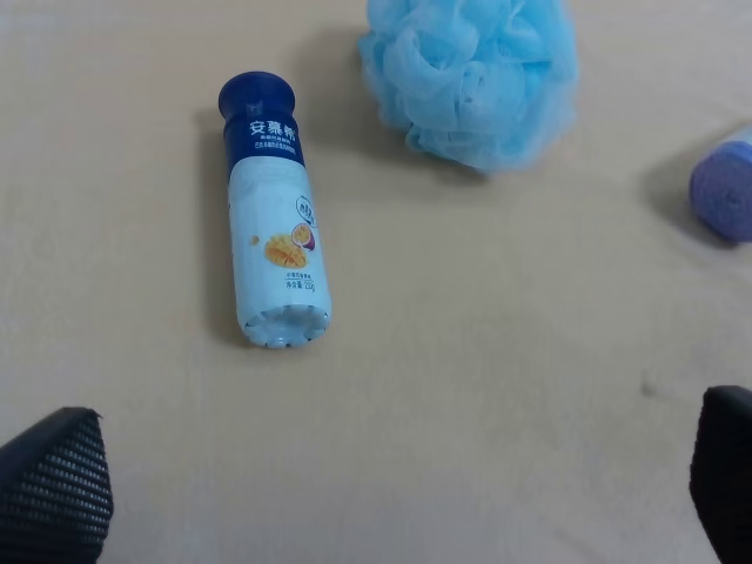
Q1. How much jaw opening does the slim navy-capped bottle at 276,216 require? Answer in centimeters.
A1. roughly 4.6 cm

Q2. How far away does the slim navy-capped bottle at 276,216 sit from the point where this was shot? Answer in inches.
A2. roughly 15.2 in

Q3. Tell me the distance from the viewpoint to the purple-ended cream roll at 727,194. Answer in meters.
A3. roughly 0.431 m

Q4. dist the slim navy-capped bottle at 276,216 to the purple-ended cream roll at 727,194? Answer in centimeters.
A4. roughly 26.7 cm

